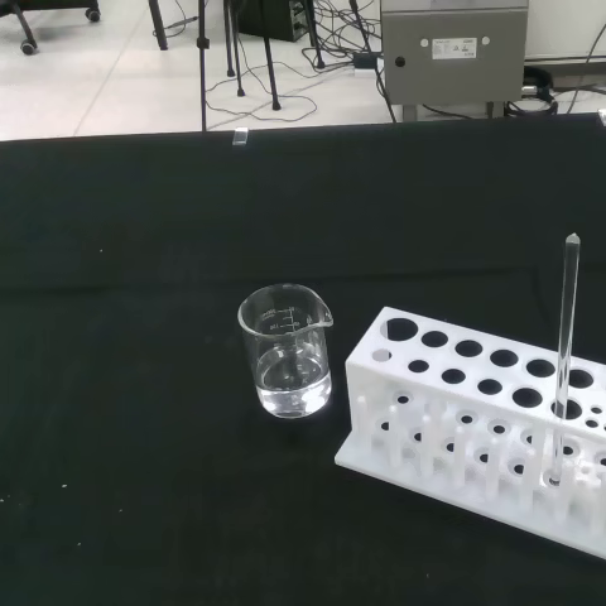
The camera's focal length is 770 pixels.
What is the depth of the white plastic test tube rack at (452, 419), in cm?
58.0
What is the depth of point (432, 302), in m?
0.77
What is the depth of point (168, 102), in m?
2.83
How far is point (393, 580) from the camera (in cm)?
54.1
